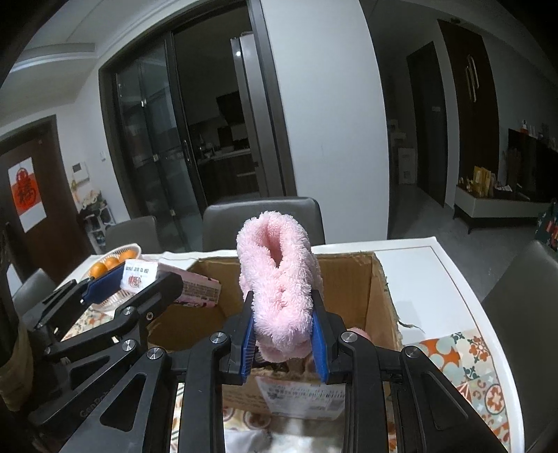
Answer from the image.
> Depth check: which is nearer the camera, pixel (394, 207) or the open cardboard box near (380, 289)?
The open cardboard box near (380, 289).
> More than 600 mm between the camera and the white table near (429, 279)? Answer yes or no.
No.
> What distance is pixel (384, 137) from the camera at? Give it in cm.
104.3 cm.
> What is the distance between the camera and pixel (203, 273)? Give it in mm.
281 mm.
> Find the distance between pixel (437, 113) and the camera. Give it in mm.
1762 mm.
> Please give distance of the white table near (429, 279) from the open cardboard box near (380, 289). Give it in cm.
26.3 cm.
